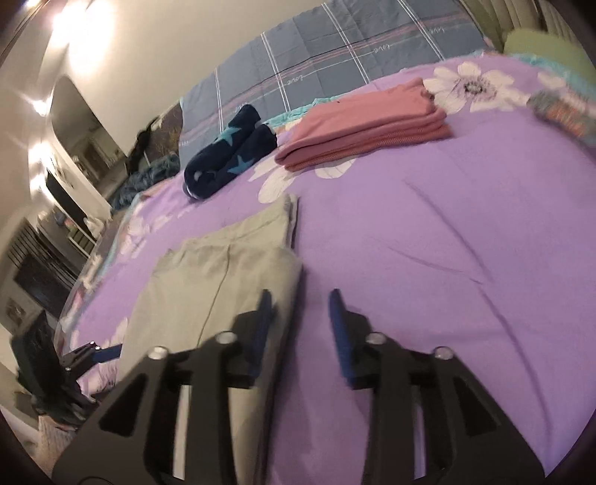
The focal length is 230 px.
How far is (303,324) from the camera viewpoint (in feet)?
0.404

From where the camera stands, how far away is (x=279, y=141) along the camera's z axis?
45.6 centimetres

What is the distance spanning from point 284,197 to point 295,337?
142mm

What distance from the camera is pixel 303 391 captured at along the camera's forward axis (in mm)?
96

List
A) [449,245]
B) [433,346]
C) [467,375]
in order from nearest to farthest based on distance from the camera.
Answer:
[467,375] < [433,346] < [449,245]

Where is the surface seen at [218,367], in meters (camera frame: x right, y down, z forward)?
(-0.026, 0.042, 0.062)

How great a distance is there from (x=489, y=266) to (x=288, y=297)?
114 millimetres

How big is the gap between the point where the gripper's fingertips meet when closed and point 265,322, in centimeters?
3.4

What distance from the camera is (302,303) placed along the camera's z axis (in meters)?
0.134

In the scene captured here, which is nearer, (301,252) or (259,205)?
(301,252)

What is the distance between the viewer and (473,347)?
6.5 centimetres

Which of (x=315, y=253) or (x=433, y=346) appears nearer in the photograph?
(x=433, y=346)

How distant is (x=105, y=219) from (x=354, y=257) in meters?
3.587

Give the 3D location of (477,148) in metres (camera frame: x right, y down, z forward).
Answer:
(0.152, -0.074, 0.140)

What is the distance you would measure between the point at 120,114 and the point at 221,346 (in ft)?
6.878

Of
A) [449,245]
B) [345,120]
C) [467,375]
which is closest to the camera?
[467,375]

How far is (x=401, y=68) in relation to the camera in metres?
0.586

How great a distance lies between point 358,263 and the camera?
132 mm

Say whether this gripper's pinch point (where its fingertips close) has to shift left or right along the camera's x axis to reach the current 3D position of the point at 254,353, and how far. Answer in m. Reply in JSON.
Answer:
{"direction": "left", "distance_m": 0.018}

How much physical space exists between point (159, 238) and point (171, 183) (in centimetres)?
44.8

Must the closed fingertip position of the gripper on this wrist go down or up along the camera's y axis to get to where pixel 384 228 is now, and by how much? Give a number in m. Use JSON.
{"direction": "up", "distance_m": 0.041}

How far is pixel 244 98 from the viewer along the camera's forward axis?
2.705 feet

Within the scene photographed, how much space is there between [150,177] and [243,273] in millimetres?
1240

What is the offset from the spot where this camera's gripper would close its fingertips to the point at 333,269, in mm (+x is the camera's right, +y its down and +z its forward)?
(20, -16, 9)

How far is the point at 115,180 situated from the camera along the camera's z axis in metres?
2.813

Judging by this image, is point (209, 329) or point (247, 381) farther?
point (209, 329)

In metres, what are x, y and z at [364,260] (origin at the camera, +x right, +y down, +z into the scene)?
(0.039, 0.014, 0.131)
